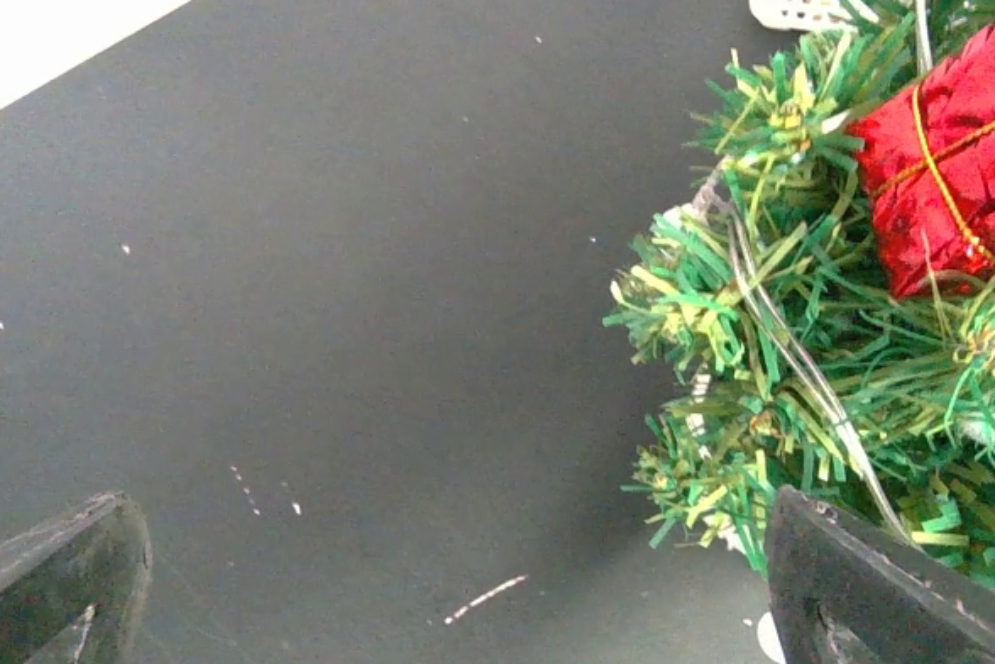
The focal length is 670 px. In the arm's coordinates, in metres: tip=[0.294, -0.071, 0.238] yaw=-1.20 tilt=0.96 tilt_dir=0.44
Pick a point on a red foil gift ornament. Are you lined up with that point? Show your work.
Red foil gift ornament: pixel (933, 161)
Going straight down, the gripper lands at: (510, 629)
Offset right in the picture ≈ 0.077 m
Offset up in the picture ≈ 0.054 m
Picture right, in the arm's axes = (cos(yaw), sin(yaw)) = (cos(-1.20), sin(-1.20)) = (0.362, -0.932)
Picture up, in the arm's axes = (-sin(yaw), cos(yaw)) = (0.932, 0.362)
Move = offset right × picture right + offset up × picture up = 0.077 × (0.362, -0.932) + 0.054 × (0.932, 0.362) = (0.078, -0.052) m
Goal = tip + move = (0.294, -0.071) + (0.078, -0.052) = (0.372, -0.123) m
Distance to move = √(0.078² + (-0.052)²) = 0.094 m
Lined up (within 0.02 m)? 0.094 ≥ 0.02, so no
